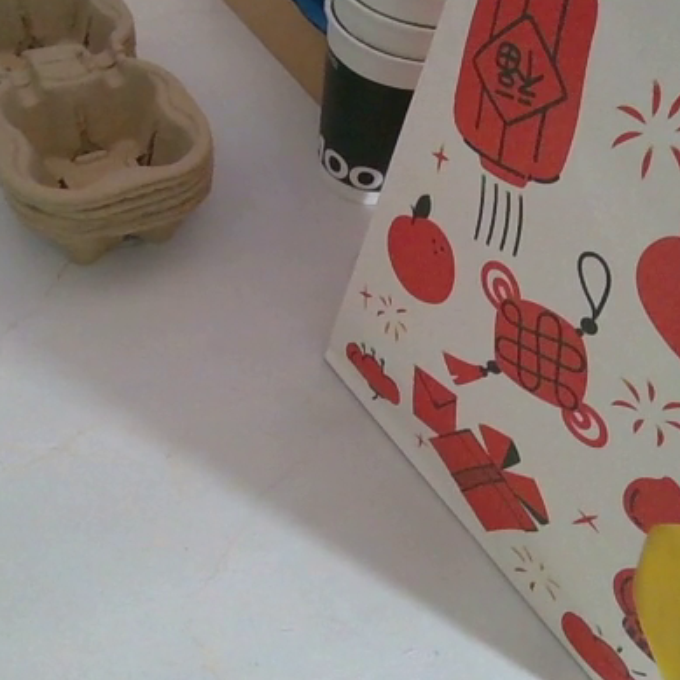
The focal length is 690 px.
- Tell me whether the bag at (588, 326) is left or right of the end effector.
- right
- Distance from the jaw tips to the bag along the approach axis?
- 106 millimeters more.
